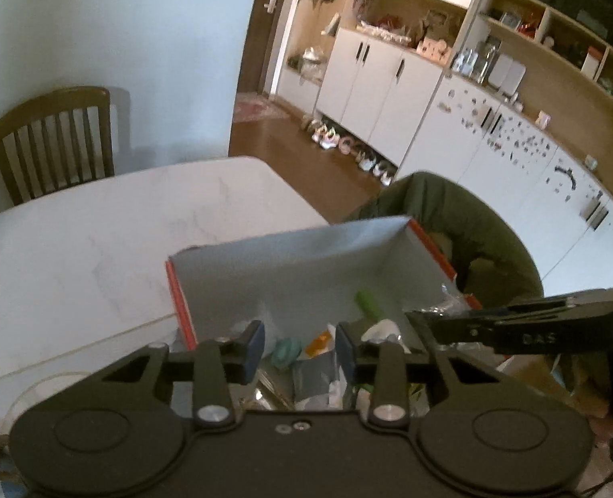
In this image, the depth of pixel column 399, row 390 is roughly 2.7 inches.
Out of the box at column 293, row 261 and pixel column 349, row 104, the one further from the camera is pixel column 349, row 104.
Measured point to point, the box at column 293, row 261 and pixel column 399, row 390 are 9.2 inches apart.
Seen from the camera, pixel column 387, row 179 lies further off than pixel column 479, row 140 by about 25.1 inches.
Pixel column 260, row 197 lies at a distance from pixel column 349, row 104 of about 77.5 inches.
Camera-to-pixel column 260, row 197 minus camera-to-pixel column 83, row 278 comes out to 7.0 inches.
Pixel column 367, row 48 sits 69.7 inches from the camera.
